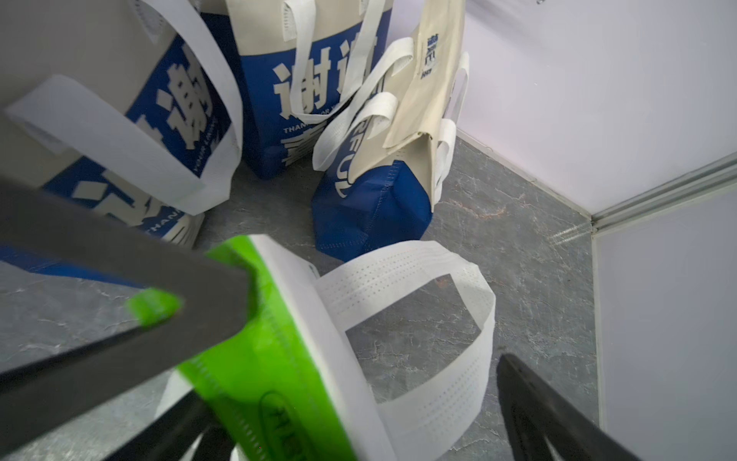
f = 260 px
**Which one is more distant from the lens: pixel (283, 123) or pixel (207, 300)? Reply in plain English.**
When pixel (283, 123) and pixel (207, 300) are compared by camera distance, the farther is pixel (283, 123).

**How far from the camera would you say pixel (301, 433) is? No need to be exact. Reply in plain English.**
The distance between the lens and pixel (301, 433) is 7 cm.

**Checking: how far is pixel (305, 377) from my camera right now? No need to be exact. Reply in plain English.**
In this image, the depth of pixel (305, 377) is roughly 7 cm.

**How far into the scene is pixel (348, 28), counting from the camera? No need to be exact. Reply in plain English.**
Measured from the camera, pixel (348, 28) is 26 cm away.

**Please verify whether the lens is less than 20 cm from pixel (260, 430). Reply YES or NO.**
YES.

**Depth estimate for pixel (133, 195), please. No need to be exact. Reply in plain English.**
From where the picture was taken, pixel (133, 195) is about 19 cm away.

